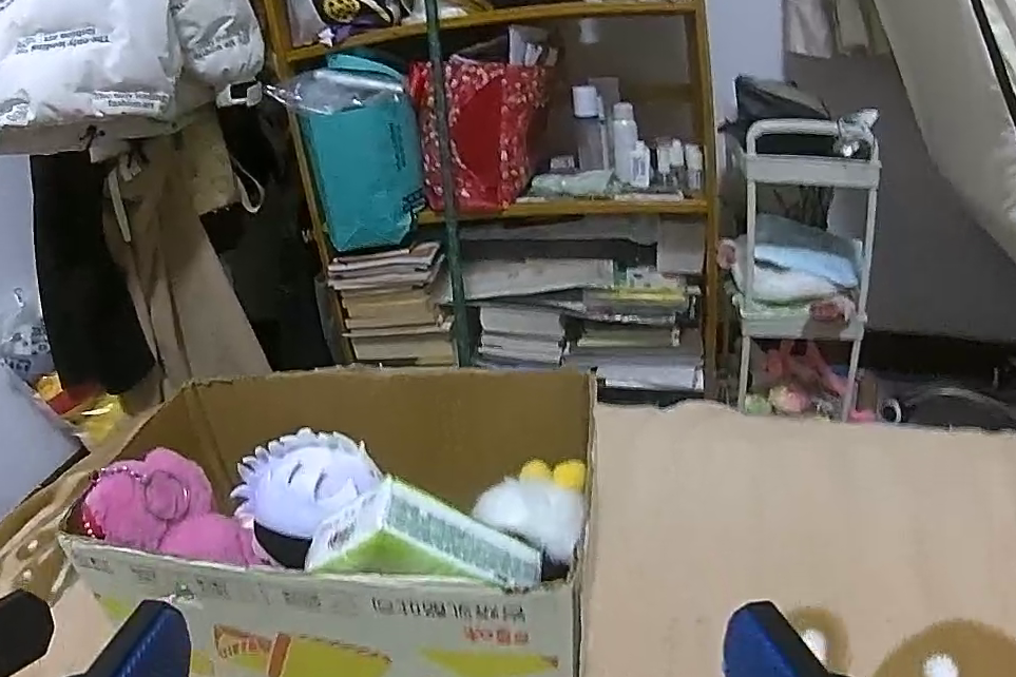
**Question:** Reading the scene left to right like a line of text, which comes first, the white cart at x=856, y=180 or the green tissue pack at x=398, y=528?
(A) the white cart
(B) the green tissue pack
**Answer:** B

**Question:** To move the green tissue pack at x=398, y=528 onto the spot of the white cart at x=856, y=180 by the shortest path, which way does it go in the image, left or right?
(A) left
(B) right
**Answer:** B

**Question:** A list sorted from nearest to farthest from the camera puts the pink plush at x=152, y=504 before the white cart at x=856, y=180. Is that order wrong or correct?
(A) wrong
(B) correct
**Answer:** B

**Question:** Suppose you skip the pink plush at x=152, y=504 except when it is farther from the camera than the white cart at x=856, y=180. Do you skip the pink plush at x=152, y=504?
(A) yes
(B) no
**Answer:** A

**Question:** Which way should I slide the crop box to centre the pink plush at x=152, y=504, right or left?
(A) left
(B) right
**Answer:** A

